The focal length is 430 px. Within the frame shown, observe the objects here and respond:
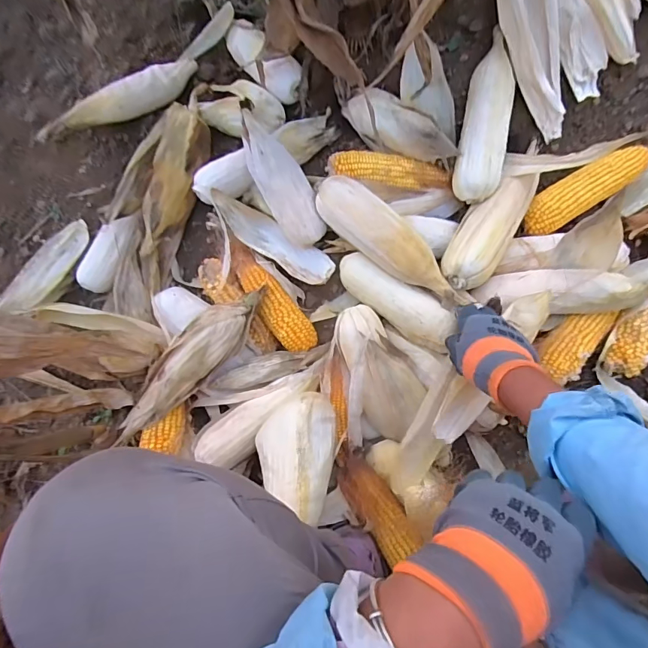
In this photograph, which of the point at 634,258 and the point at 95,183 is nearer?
the point at 634,258

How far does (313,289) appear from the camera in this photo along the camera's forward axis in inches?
25.39

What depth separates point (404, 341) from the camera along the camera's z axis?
0.60 m

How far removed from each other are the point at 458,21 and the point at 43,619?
0.77 m

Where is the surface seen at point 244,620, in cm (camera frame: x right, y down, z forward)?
(-5.2, 19.6, 28.5)

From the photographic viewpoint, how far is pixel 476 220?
564 mm

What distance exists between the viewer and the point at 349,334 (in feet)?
1.91

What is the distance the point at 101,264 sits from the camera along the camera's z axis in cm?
67.9

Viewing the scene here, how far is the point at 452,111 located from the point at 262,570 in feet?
1.95

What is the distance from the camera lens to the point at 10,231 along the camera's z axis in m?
0.75

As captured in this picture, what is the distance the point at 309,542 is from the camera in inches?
15.73

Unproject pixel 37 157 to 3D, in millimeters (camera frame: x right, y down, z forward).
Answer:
(-477, -278, 721)

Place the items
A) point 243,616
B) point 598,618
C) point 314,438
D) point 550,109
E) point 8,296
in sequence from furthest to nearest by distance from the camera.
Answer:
point 8,296 → point 550,109 → point 314,438 → point 598,618 → point 243,616

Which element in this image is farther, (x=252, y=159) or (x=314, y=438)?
(x=252, y=159)

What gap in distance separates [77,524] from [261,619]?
13.7 centimetres

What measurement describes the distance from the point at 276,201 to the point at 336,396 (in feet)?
0.93

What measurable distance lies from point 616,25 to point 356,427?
590 mm

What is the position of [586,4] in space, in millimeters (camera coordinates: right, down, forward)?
(319, -389, 526)

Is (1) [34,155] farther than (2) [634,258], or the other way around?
(1) [34,155]

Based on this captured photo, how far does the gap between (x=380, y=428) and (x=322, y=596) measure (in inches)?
13.51

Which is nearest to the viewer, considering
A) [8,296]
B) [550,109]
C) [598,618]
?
[598,618]

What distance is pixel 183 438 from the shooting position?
61.8 cm

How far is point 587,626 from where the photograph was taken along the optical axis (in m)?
0.32
